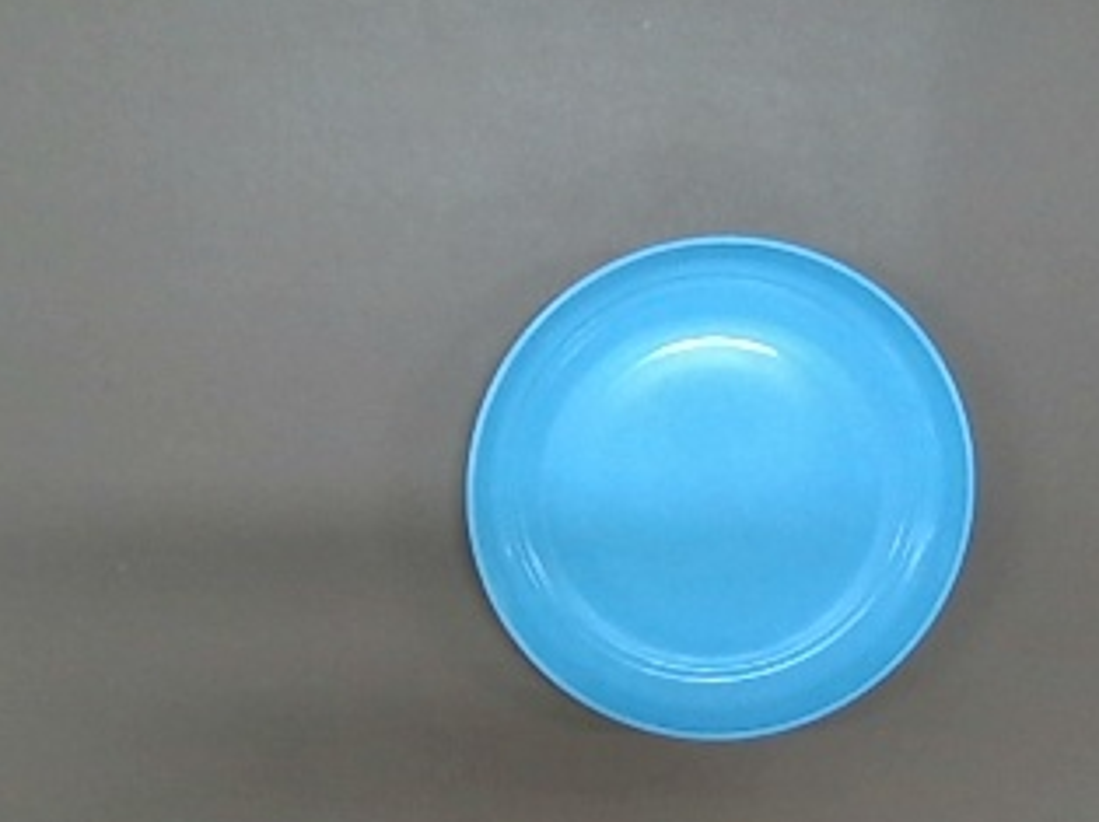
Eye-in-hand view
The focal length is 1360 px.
Input: Grasp planning: width of the blue plate at x=719, y=463? Use cm. Just the number.
Output: 19.7
Input: Tell me the distance from the viewpoint to the blue plate at x=719, y=463. Use cm. Just the number.
Output: 54.0
